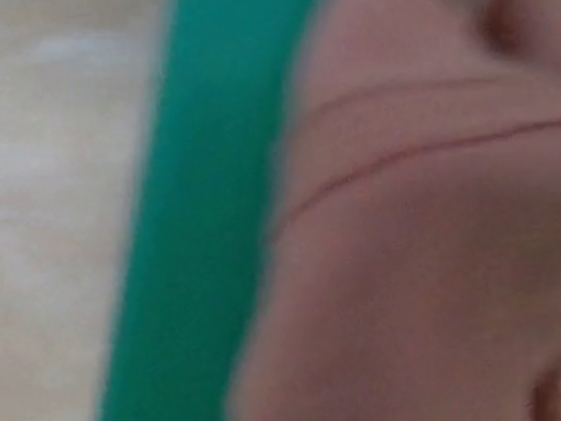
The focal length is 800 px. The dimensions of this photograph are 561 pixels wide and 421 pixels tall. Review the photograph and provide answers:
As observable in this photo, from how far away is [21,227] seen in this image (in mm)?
166

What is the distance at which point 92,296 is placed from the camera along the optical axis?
0.549 feet

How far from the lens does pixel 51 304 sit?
167 millimetres

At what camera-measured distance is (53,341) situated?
0.167 m

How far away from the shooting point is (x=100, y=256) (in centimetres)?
16.8

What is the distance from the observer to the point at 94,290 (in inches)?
6.60

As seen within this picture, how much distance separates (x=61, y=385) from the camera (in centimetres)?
16.7
